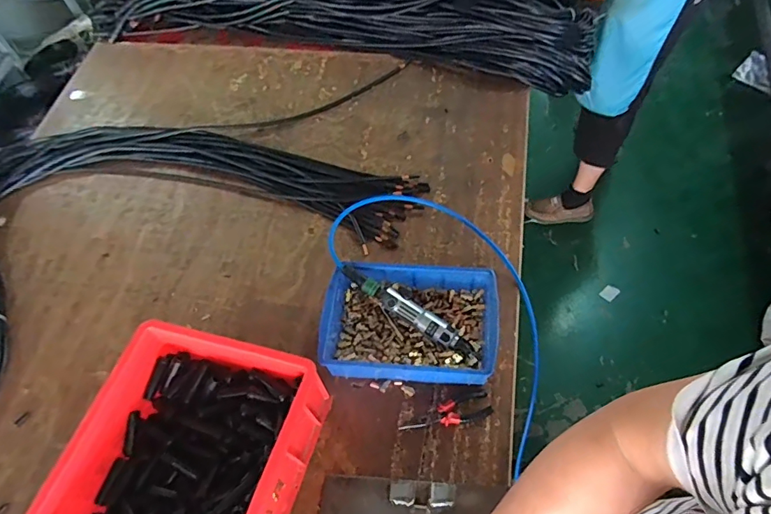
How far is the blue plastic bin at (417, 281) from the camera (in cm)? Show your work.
Edge pixels: (319, 319), (499, 328)
Physical size: about 32.6 cm
Apparent size = sqrt((499 - 319)^2 + (328 - 319)^2) = 180 px
Focal length: about 470 px
Distance = focal length * physical size / apparent size = 470 * 32.6 / 180 = 85.1 cm
